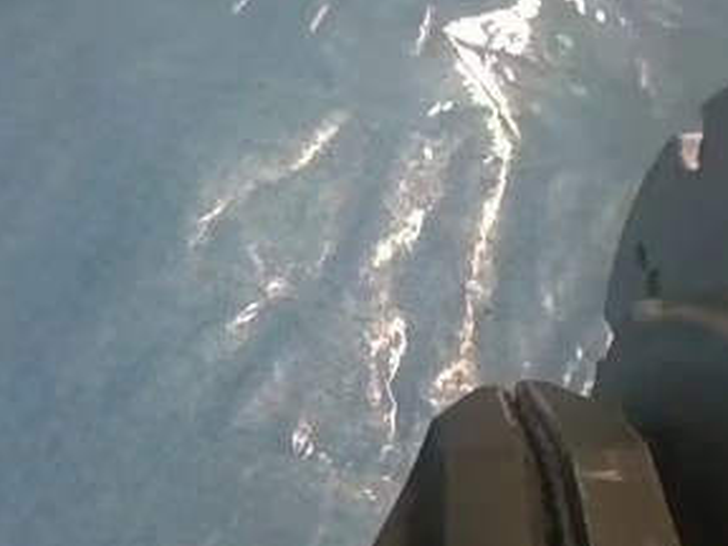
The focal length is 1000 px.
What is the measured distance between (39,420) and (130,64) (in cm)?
13.1

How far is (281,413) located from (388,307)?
41 millimetres

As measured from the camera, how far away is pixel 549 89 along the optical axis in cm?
31.3

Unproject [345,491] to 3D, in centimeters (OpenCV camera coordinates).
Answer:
(-0.3, 4.0, 17.6)

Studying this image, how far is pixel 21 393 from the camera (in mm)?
180

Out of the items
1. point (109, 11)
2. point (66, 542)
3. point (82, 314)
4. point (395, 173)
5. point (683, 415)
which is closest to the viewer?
point (683, 415)

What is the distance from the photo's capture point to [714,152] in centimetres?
10.2

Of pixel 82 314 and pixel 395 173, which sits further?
pixel 395 173

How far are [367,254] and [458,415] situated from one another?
15.0cm

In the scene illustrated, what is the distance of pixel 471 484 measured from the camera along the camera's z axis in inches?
2.82

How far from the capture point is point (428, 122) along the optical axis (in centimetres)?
28.1

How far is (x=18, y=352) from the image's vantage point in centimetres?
18.8

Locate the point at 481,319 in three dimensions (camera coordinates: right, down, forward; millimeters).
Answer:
(27, 11, 220)

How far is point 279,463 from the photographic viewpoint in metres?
0.18

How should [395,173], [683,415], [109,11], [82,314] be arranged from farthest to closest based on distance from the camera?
1. [109,11]
2. [395,173]
3. [82,314]
4. [683,415]

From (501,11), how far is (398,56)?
0.200ft

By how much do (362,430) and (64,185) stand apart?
0.09m

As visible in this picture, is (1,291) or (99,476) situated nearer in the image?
(99,476)

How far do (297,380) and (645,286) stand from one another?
94 millimetres

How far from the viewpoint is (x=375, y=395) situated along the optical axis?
196 mm

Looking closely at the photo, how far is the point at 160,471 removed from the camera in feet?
0.56

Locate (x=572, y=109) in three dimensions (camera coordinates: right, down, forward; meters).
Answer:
(0.065, -0.050, 0.306)

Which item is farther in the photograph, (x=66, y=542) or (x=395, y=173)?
(x=395, y=173)
